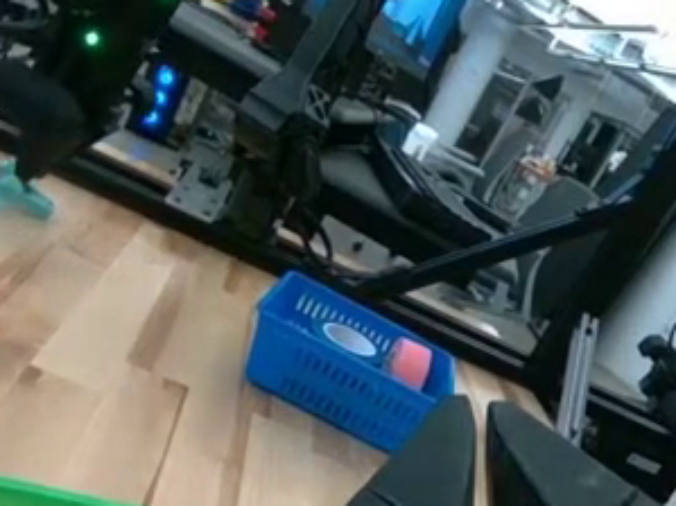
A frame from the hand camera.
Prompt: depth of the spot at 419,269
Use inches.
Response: Its depth is about 33.7 inches.

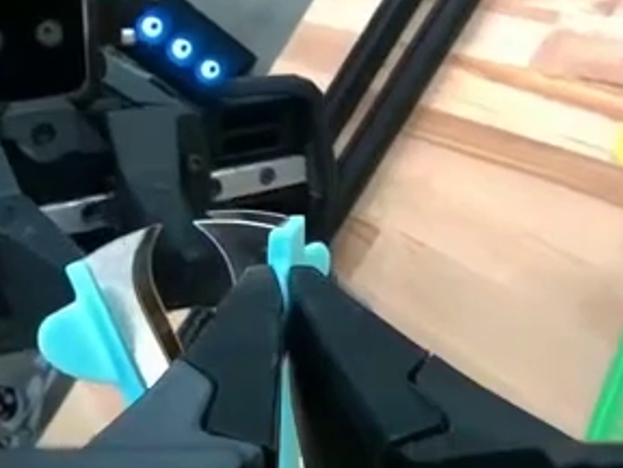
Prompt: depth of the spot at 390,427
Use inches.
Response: Its depth is about 2.5 inches.

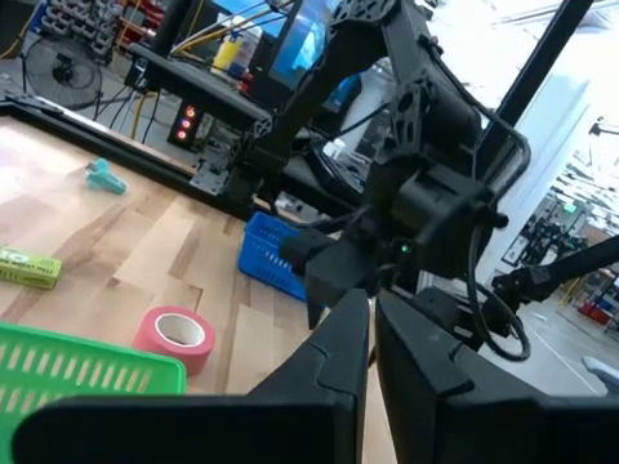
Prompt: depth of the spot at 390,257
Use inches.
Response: Its depth is about 14.1 inches.

